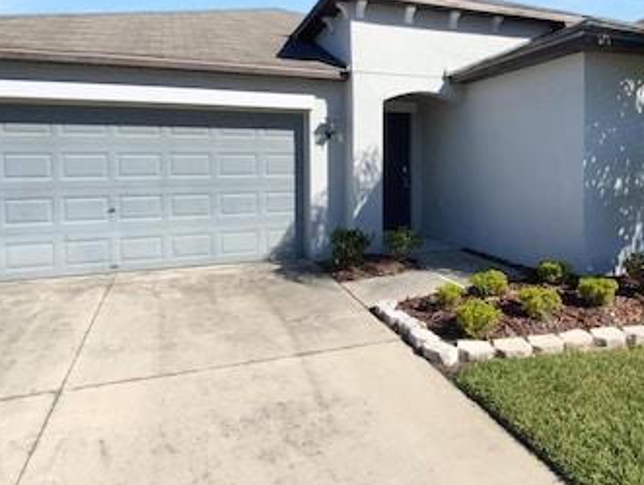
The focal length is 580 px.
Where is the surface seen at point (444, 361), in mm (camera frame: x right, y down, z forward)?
(1124, 1058, 5226)

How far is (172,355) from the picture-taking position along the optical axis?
19.3ft

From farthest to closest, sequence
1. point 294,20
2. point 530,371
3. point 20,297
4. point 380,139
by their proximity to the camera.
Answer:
point 294,20, point 380,139, point 20,297, point 530,371

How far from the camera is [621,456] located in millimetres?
3483

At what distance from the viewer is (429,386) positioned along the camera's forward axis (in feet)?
15.9

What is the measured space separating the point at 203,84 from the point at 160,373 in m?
5.44

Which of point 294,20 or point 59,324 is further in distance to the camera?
point 294,20

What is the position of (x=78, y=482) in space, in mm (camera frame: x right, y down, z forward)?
(-1421, 1420, 3818)

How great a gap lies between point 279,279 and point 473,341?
4.02 metres

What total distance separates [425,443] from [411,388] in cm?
87

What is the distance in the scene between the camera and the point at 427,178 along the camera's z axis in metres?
12.1

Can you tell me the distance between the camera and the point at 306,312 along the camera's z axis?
7.13 meters

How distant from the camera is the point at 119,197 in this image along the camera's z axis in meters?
9.56

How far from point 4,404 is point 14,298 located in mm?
3665

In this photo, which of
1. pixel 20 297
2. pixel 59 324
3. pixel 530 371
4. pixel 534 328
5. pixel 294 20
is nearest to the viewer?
pixel 530 371

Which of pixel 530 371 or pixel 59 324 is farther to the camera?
pixel 59 324

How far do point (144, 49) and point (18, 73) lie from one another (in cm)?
179

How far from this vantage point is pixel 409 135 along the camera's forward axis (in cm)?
1217

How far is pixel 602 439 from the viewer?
12.1 feet

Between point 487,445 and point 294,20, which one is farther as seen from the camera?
point 294,20

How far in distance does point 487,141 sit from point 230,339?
19.1 feet

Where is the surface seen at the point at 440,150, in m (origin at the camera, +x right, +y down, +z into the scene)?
(2.42, -1.85, 11.45)

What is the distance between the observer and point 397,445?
156 inches
